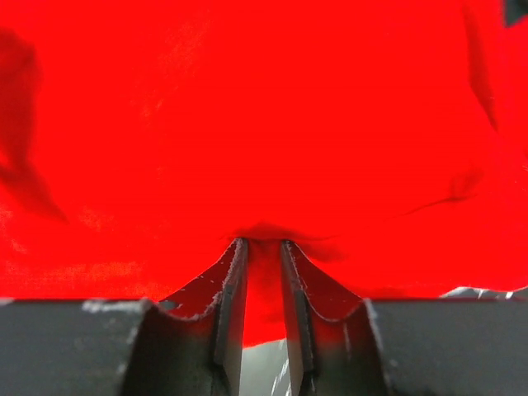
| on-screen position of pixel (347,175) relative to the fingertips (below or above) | above |
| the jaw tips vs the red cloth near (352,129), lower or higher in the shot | lower |
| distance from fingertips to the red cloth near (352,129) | 64 mm |
